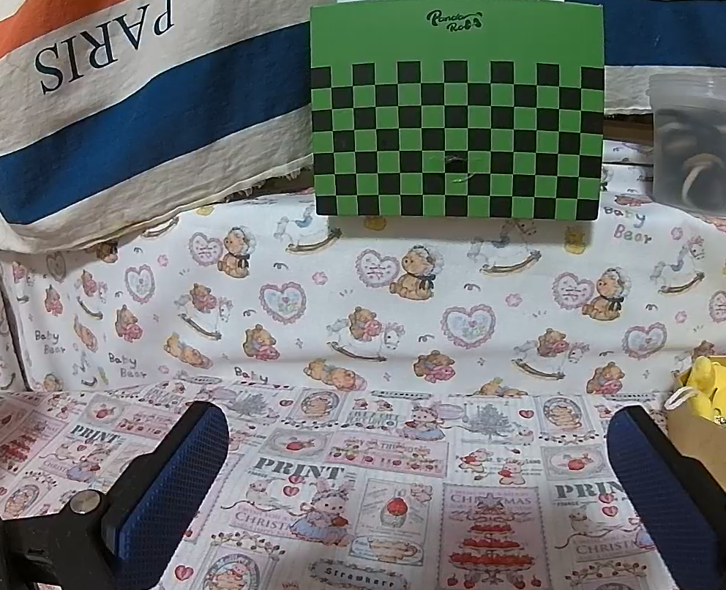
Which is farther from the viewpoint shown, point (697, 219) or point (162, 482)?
point (697, 219)

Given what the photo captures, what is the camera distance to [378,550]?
0.641 feet

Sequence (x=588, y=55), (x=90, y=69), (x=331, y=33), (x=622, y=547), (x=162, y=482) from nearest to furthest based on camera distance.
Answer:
(x=162, y=482) → (x=622, y=547) → (x=588, y=55) → (x=331, y=33) → (x=90, y=69)

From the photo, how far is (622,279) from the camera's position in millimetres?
269

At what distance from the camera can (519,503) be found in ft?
0.71

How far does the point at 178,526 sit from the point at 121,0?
0.35m

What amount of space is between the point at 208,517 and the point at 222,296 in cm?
17.1

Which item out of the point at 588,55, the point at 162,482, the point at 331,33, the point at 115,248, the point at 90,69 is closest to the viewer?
the point at 162,482

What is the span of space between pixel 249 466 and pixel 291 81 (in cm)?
26.6

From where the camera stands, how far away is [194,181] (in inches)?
12.48

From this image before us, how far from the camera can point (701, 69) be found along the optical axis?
0.905ft

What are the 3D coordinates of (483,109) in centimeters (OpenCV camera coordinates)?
(6.6, -10.5, 23.1)

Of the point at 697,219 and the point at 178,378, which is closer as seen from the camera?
the point at 697,219

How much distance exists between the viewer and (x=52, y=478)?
24.0cm

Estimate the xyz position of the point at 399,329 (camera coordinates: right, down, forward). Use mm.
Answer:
(26, 24, 312)

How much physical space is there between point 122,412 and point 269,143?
242 mm

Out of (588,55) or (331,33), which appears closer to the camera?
(588,55)

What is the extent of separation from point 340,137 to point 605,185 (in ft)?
0.80

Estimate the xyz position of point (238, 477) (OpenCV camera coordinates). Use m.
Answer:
(-0.076, 0.108, 0.245)

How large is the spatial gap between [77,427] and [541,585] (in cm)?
33.8

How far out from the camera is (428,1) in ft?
0.70

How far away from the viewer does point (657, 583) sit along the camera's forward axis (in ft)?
0.47

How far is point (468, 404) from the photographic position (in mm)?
310
